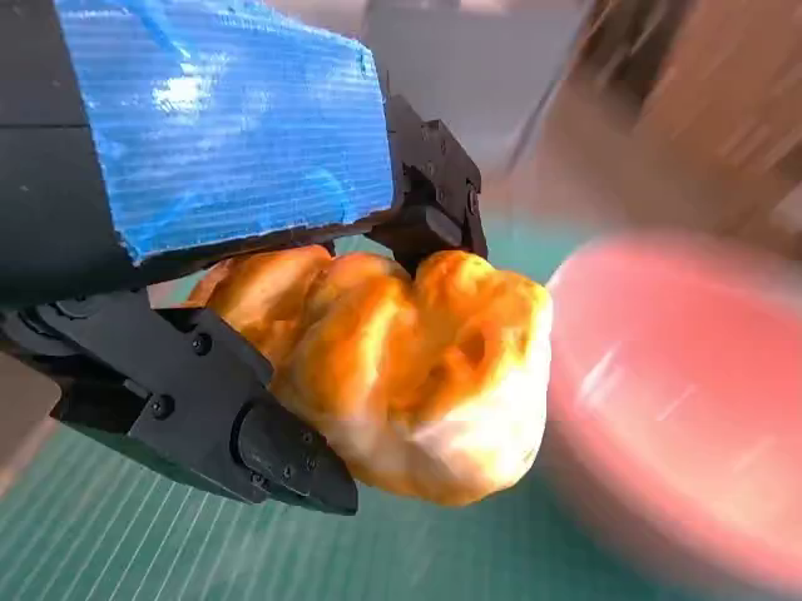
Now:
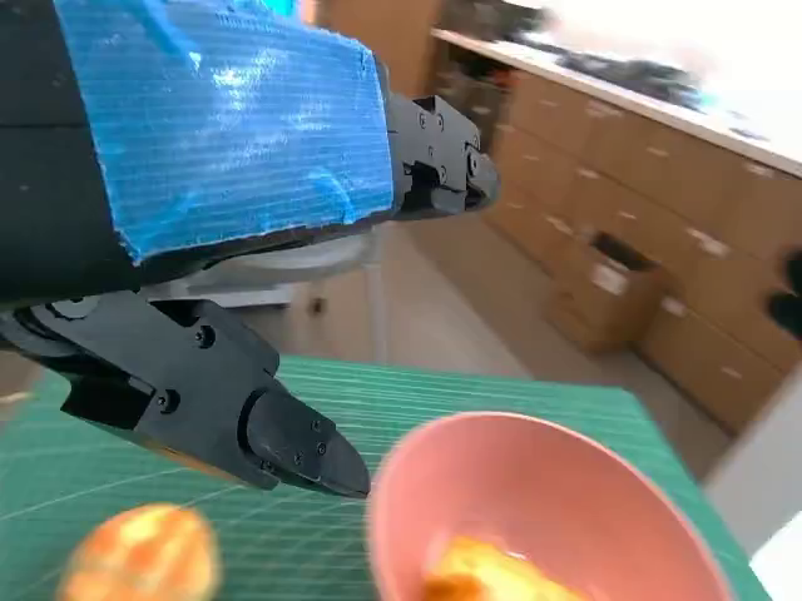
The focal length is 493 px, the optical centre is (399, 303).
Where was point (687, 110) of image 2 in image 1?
out of view
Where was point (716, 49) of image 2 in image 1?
out of view
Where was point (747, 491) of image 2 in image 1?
out of view
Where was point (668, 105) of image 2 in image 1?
out of view
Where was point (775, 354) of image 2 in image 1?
out of view
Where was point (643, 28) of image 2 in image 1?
out of view
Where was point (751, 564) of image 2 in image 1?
out of view
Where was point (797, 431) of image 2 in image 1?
out of view
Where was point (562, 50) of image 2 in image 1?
out of view
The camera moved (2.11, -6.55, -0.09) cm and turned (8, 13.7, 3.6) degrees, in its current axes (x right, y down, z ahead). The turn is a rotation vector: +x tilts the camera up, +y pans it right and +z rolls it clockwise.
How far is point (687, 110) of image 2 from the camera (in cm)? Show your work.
Match in image 1: out of view, so can't triangulate
Estimated depth ≈ 182.6 cm
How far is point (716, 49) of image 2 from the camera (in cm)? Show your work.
Match in image 1: out of view, so can't triangulate
Estimated depth ≈ 189.0 cm
